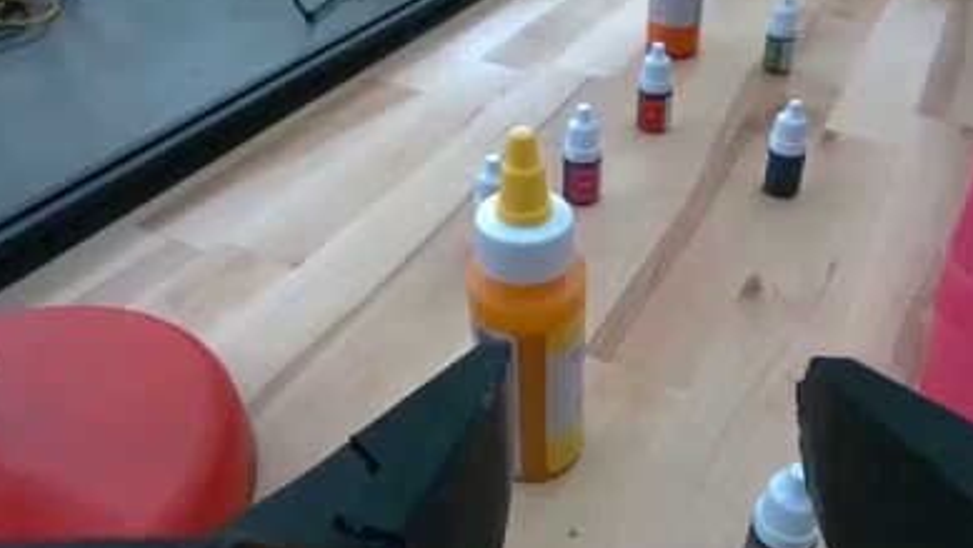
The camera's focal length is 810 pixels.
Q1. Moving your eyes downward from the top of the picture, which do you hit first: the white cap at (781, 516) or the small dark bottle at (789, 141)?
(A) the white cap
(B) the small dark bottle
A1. (B) the small dark bottle

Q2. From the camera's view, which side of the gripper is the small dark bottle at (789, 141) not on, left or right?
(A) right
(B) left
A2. (B) left

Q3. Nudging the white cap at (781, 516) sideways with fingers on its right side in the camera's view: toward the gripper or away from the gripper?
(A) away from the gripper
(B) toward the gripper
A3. (B) toward the gripper

